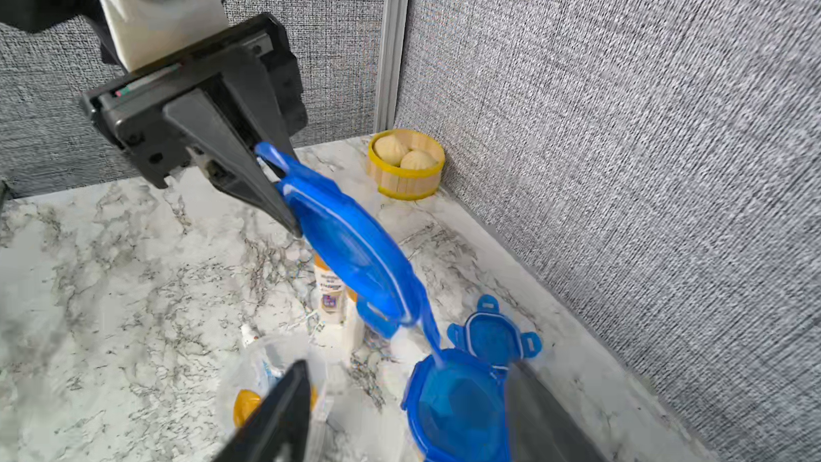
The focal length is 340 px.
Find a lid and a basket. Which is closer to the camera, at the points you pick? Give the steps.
Lid: at (455, 395), depth ≈ 28.2 cm
Basket: at (407, 185), depth ≈ 67.5 cm
Depths: 28.2 < 67.5
Answer: lid
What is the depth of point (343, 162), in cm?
77.9
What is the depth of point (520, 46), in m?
0.567
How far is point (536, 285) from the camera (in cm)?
56.0
